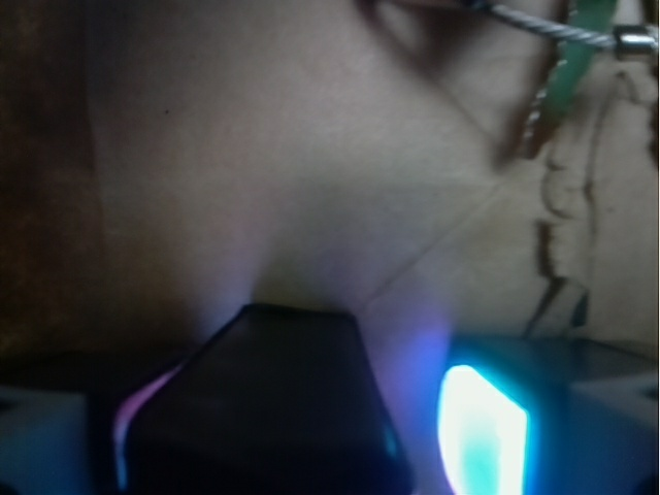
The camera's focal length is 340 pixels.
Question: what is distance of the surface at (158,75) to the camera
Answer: The surface at (158,75) has a depth from the camera of 5.3 cm.

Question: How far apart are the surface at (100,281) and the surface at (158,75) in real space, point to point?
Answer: A straight line from the surface at (100,281) to the surface at (158,75) would be 3.7 cm long.

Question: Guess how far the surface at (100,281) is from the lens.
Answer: Measured from the camera, the surface at (100,281) is 5.9 cm away.

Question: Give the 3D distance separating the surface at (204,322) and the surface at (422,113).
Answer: The vector from the surface at (204,322) to the surface at (422,113) has a length of 5.2 cm.

